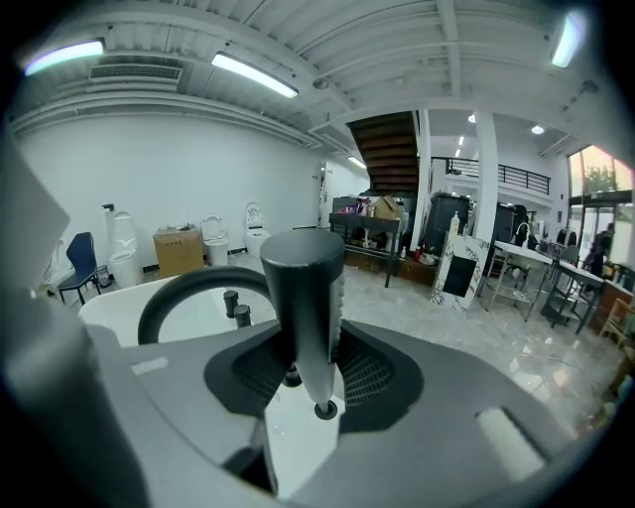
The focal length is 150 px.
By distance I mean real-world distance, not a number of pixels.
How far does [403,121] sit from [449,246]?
8.059ft

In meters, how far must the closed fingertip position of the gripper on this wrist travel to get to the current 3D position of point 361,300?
1.628

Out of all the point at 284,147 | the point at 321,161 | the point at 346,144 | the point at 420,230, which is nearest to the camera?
the point at 420,230

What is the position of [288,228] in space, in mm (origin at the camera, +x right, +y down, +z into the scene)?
(-726, -509, 3701)

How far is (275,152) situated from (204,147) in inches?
58.31

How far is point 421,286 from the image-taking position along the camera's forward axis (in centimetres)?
183.0

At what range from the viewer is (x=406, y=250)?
87.99 inches

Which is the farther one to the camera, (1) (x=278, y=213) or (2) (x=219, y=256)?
(1) (x=278, y=213)

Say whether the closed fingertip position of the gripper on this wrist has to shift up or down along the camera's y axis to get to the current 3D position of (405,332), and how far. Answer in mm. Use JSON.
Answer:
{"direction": "down", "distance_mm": 667}

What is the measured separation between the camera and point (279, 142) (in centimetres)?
292.8

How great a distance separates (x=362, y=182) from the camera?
610.6 cm

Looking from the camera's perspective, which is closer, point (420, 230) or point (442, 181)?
point (420, 230)

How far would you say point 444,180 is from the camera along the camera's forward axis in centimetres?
237.5

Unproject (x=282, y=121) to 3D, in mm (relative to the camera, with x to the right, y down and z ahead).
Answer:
(-767, -2807, 2672)

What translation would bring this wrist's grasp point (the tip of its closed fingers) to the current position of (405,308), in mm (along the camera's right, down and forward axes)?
(946, 579, 1297)

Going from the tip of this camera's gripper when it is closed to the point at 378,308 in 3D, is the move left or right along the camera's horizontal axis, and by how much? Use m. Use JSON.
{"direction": "right", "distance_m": 0.641}

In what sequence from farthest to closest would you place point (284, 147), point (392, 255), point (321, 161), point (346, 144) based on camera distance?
point (321, 161), point (346, 144), point (284, 147), point (392, 255)

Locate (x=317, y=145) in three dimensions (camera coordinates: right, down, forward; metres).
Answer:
(0.021, -2.607, 3.336)

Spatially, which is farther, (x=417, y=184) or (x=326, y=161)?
(x=326, y=161)

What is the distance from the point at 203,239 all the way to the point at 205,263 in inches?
15.43

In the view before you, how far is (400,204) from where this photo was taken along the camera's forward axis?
9.281ft

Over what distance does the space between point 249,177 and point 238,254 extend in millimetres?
1561

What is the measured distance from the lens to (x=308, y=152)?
3.610m

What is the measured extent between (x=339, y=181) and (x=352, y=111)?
276.9 cm

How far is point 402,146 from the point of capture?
101.27 inches

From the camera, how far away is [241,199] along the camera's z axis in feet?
8.740

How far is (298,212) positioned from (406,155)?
114.33 inches
